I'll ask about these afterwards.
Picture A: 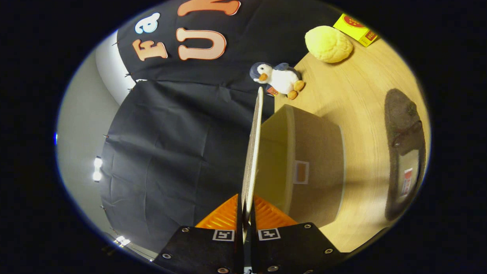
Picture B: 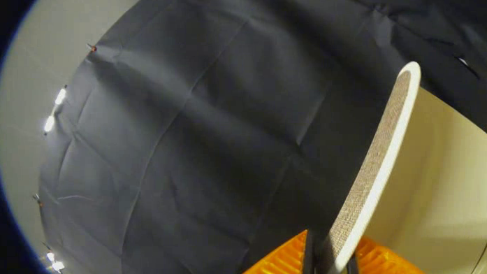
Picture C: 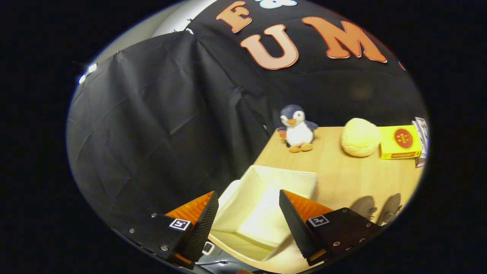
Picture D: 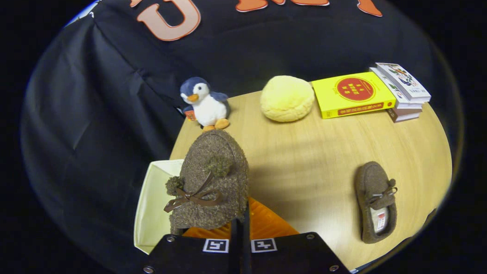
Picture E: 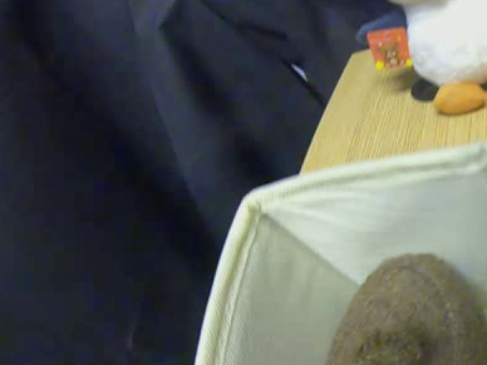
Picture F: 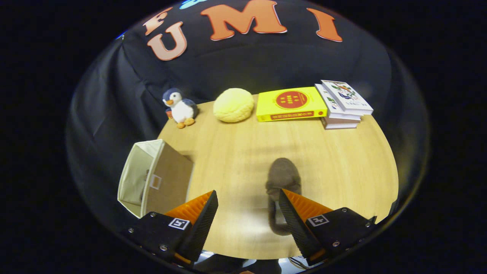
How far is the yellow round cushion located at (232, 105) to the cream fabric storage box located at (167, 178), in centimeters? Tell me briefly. The distance is about 35.5 cm.
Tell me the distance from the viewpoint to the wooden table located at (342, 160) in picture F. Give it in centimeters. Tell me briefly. Depth: 30.6 cm.
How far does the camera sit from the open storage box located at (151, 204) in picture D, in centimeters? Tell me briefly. Approximately 26.6 cm.
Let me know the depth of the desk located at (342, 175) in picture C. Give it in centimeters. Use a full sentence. The desk located at (342, 175) in picture C sits about 33.4 cm away.
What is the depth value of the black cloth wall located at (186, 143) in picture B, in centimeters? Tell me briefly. That's 70.7 cm.
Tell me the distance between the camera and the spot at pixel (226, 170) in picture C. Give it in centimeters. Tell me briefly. About 86.9 cm from the camera.
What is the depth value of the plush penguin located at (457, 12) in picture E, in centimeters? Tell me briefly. 30.3 cm.
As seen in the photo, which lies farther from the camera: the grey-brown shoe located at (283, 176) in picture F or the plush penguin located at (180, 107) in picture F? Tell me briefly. The plush penguin, I'd say.
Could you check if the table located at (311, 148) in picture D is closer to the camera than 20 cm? no
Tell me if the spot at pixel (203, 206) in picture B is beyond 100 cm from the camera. no
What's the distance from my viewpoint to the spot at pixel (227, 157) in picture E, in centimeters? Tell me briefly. 77.0 cm or so.
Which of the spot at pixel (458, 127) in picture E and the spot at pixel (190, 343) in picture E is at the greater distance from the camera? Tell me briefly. The spot at pixel (190, 343) in picture E is farther.
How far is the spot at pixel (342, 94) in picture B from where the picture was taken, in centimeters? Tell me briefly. Maybe 63.9 cm.
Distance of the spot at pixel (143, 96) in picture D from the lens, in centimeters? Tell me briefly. Somewhere near 72.5 cm.
